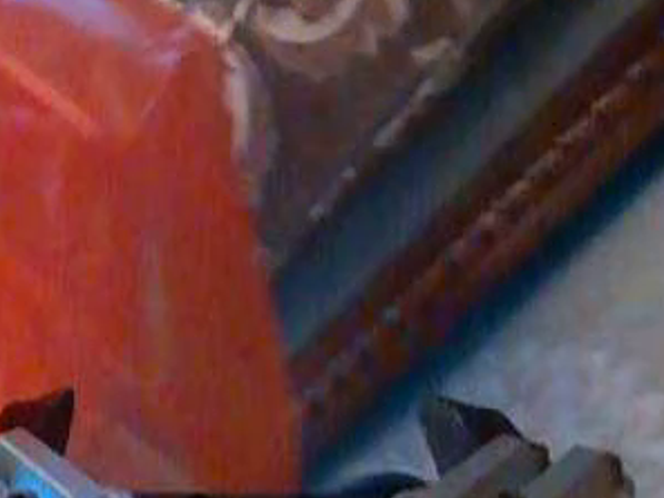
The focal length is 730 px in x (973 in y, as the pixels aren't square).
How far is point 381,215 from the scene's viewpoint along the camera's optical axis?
0.835 m

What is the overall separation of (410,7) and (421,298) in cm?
26.9

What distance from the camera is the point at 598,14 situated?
2.584 ft

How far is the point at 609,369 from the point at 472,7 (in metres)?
0.306

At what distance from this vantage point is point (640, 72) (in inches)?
31.23

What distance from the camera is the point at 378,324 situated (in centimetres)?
86.1

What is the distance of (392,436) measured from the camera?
96.4cm

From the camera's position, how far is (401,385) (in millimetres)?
968

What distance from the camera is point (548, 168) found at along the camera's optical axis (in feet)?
2.674

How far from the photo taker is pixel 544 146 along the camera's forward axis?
31.97 inches

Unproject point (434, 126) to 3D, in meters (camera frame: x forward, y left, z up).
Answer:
(0.808, -0.106, 0.101)

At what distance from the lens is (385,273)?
0.855 m

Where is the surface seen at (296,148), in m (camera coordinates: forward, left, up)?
(0.715, 0.037, 0.074)

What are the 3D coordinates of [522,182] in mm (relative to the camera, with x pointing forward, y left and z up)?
(820, -197, 56)
